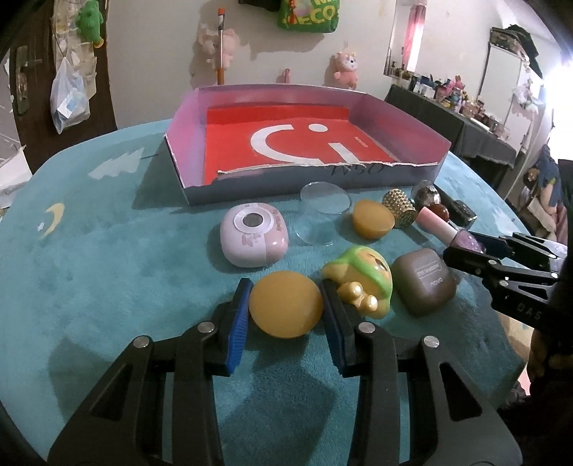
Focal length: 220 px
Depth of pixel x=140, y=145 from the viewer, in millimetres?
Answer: 274
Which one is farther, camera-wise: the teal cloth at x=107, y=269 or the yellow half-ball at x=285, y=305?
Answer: teal cloth
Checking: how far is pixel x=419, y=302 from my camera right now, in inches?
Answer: 4.7
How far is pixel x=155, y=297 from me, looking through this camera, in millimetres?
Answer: 122
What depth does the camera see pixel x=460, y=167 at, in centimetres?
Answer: 33.2
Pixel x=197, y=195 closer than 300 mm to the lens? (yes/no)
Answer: yes
